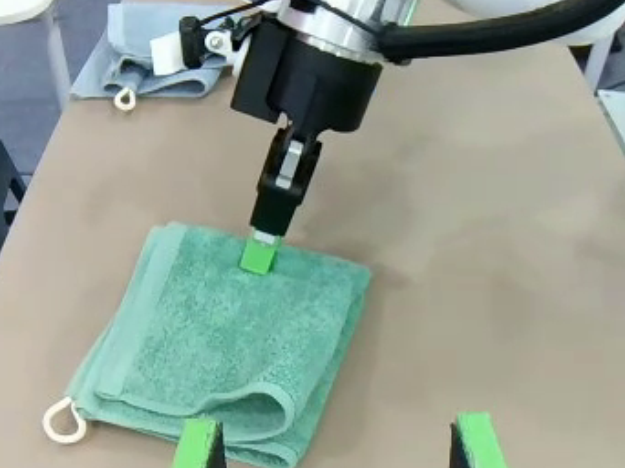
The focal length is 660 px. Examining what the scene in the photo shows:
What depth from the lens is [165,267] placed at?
0.524 m

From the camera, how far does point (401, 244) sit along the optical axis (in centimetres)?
55.2

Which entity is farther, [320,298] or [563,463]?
[320,298]

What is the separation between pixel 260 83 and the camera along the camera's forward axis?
43.6 cm

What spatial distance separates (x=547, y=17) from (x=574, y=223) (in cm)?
28.1

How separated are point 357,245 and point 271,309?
3.81 inches

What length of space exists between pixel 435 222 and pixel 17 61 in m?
2.407

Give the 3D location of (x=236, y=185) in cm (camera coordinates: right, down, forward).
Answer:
(-6.9, -4.4, 59.8)

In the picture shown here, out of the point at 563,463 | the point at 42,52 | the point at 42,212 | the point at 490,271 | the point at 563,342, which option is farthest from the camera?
the point at 42,52

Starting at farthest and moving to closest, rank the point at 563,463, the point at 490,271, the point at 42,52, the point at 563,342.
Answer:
1. the point at 42,52
2. the point at 490,271
3. the point at 563,342
4. the point at 563,463

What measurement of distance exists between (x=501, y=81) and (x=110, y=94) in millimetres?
444

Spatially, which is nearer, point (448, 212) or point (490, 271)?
point (490, 271)

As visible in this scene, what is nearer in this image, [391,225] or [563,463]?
[563,463]

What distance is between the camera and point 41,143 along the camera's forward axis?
6.831 ft

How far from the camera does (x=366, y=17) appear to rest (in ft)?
1.314

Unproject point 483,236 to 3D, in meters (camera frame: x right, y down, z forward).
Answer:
(0.148, 0.002, 0.562)

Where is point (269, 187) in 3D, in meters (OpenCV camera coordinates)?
(-0.029, -0.031, 0.440)

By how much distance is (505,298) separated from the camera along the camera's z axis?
513 millimetres

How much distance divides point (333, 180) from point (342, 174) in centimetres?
1.2

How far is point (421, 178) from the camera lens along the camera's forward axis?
0.613m

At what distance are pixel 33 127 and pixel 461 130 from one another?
1.871 m

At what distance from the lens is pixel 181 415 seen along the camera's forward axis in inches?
16.81

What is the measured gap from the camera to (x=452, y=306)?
0.507 metres
